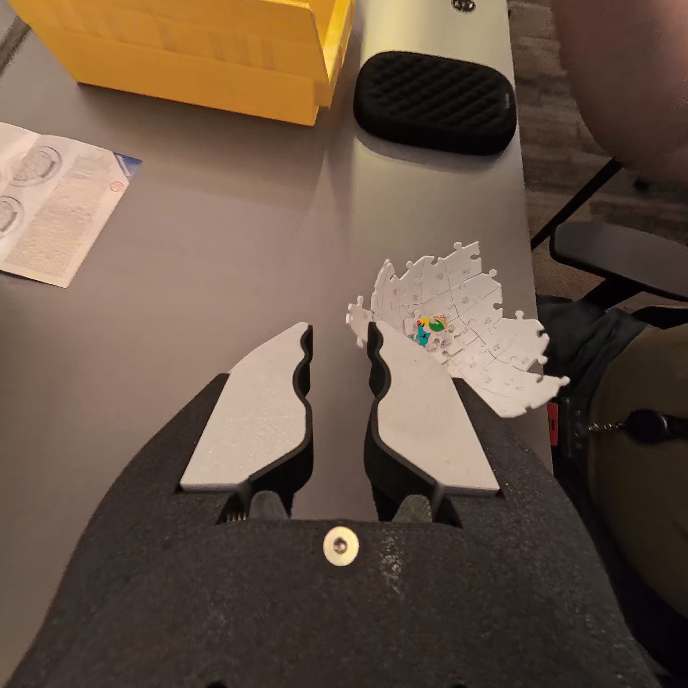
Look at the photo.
- Compare the depth of the spot at (557, 62) and the grey desk seen at (208, 230); which is closer to the camera?
- The grey desk seen at (208, 230)
- Estimate the camera's range to the spot at (101, 294).
- 249 millimetres
- Please compare the spot at (561, 274) and the spot at (114, 185) and say which is nearer to the camera.
- The spot at (114, 185)
- Checking: how far is the spot at (347, 51) from my camera right now?
- 362 millimetres
- In three-dimensional space, how far apart are the spot at (101, 294) and the grey desk seen at (208, 230)?
- 106 millimetres
